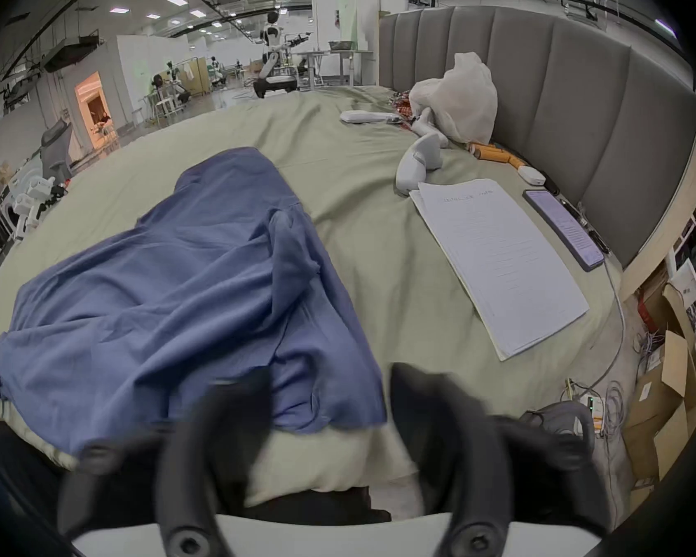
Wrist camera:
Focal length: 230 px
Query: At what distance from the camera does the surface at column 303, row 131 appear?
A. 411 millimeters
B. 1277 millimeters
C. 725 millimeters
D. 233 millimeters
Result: A
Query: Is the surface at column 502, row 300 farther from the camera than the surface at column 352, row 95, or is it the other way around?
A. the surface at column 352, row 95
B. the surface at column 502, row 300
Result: A
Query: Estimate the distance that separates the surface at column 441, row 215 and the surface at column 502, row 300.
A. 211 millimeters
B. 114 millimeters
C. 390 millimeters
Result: B
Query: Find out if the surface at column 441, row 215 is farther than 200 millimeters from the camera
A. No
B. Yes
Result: B
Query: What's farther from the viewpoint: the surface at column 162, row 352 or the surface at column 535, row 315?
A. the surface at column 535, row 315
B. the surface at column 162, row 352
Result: A
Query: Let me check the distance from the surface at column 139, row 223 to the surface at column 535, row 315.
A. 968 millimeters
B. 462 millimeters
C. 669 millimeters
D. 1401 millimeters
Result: B
